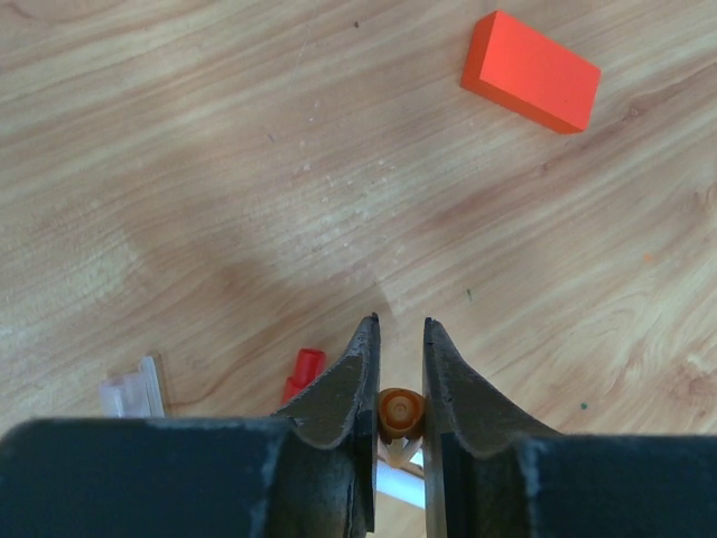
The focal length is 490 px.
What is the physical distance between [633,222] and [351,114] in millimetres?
135

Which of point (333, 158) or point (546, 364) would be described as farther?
point (546, 364)

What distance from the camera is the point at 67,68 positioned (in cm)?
13.4

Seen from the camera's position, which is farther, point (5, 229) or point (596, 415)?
point (596, 415)

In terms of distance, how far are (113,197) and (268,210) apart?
0.042 meters

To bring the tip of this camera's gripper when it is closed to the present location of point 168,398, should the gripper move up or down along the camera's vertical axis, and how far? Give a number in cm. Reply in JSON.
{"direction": "down", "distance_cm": 2.0}

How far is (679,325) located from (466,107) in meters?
0.154

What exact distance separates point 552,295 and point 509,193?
0.047m

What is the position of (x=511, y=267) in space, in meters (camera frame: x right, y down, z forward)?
(0.060, -0.001, 0.185)

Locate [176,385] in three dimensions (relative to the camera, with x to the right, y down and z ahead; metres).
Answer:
(-0.054, 0.035, 0.151)

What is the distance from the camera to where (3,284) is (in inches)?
5.30

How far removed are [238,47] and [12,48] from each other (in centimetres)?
5.4

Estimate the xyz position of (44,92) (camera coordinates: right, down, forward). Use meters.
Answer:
(-0.080, -0.045, 0.133)

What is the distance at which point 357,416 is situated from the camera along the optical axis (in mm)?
80

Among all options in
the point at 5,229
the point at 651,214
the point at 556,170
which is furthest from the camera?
the point at 651,214

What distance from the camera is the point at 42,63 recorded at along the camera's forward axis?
132 mm

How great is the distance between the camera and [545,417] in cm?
19.9

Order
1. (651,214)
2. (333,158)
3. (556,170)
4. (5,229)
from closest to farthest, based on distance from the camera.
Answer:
(5,229) < (333,158) < (556,170) < (651,214)

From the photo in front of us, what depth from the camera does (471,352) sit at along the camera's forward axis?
0.183 m

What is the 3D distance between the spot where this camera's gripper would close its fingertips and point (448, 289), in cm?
3.6

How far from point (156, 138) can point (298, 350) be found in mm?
76

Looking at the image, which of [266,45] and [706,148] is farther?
[706,148]

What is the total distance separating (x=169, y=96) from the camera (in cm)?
14.2

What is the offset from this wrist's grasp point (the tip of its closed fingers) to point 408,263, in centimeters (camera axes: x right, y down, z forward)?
(0.3, -2.1, 2.2)

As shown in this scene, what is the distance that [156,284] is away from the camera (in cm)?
14.6

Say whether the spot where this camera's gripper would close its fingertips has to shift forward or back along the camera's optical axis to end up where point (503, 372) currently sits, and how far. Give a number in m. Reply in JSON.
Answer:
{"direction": "forward", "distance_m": 0.041}

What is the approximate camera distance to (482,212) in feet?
0.584
